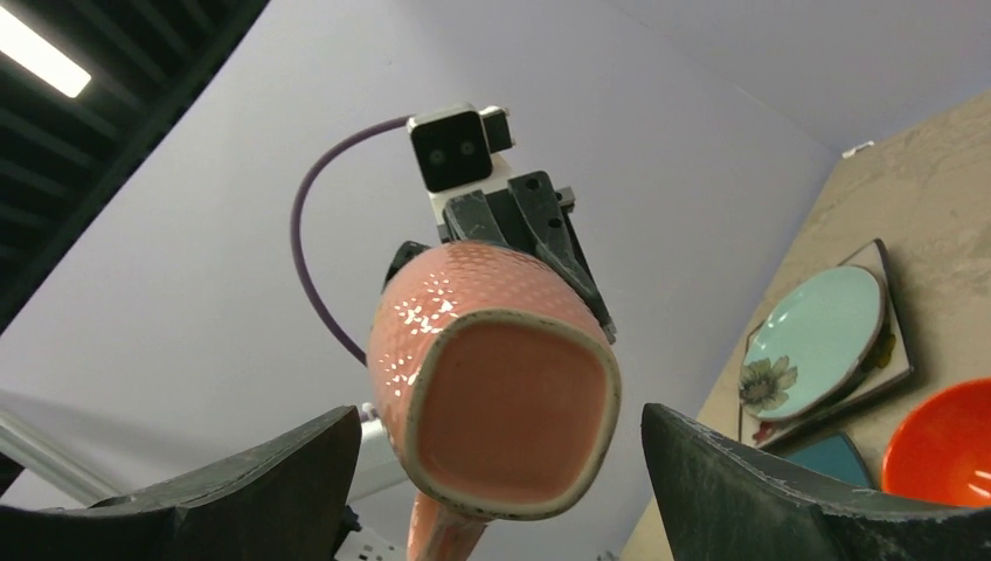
> In a list sorted by decreasing x-coordinate, would an object exactly at the image centre come before or after the orange bowl at (937,456)?
after
> As a diptych made by cutting this image in two, which panel omits the part of the orange bowl at (937,456), right or left?
left
